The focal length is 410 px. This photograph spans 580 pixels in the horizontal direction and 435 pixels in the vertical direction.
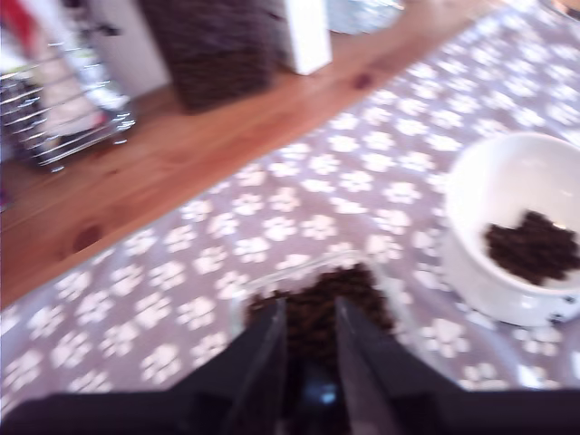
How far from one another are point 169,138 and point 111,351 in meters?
0.296

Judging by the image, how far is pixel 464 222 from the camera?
319mm

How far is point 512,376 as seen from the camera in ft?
0.972

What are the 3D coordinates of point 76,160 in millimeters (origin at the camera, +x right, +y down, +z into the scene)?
(-290, -81, 545)

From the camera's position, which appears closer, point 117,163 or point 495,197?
point 495,197

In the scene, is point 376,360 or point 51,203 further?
point 51,203

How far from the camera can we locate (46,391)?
0.341 meters

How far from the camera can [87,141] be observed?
21.14 inches

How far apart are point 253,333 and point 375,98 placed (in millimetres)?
489

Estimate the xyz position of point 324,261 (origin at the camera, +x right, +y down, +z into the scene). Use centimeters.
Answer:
(2.7, 3.7, 38.9)

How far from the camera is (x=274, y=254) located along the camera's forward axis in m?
0.402

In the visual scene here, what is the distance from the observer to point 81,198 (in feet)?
1.627

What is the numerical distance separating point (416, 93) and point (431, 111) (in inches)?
1.67

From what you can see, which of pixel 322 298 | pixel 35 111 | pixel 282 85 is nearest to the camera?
pixel 322 298

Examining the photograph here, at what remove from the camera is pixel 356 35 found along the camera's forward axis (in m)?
0.654

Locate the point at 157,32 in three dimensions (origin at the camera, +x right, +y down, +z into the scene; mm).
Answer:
(-164, -225, 488)

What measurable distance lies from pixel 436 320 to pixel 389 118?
0.890 ft

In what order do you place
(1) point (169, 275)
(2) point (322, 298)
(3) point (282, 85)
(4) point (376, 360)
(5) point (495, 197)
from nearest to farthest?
(4) point (376, 360), (2) point (322, 298), (5) point (495, 197), (1) point (169, 275), (3) point (282, 85)

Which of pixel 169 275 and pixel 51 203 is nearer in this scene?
pixel 169 275

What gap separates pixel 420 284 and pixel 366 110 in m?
0.261

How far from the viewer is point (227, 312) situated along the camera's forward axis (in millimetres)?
367

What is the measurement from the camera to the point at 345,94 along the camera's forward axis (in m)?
0.560

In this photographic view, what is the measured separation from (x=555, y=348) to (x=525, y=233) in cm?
8.9
